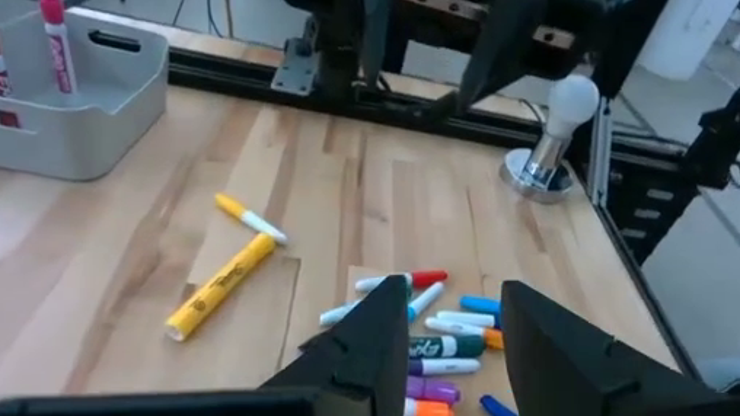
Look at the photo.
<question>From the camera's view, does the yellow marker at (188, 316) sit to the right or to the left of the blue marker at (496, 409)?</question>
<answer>left</answer>
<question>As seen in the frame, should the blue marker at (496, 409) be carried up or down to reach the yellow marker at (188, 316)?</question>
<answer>up</answer>
